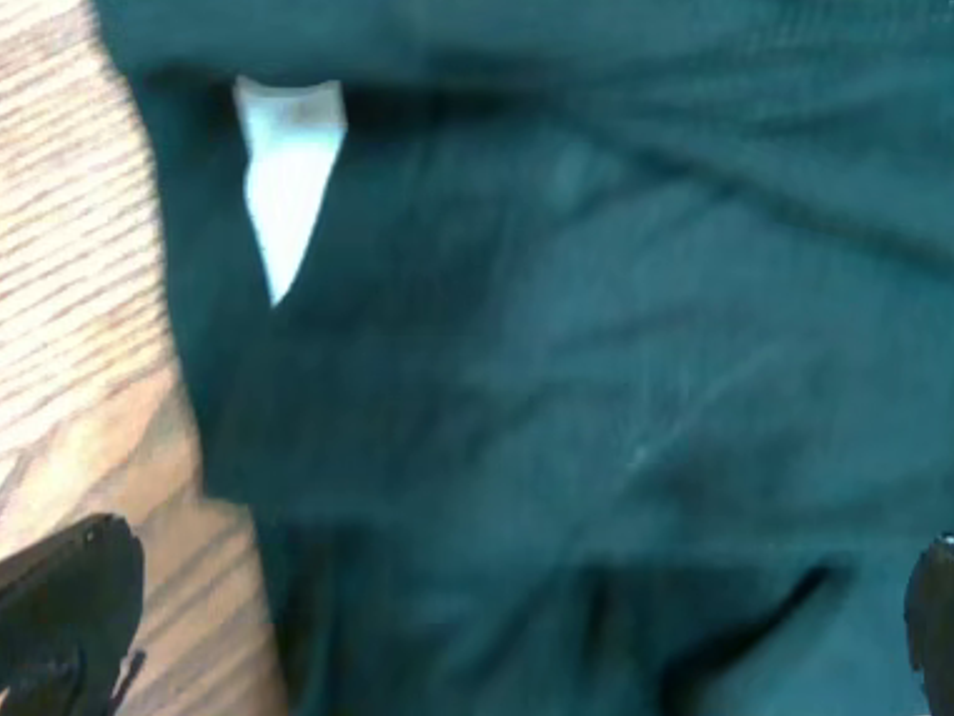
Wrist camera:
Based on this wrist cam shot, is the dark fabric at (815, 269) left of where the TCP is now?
Nope
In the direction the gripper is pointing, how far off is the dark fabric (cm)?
Around 12.7 centimetres
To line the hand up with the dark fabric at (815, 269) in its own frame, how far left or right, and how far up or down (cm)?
Right 7.7 centimetres; down 2.2 centimetres
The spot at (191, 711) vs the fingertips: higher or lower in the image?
Lower
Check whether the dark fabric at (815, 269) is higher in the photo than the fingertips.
Yep
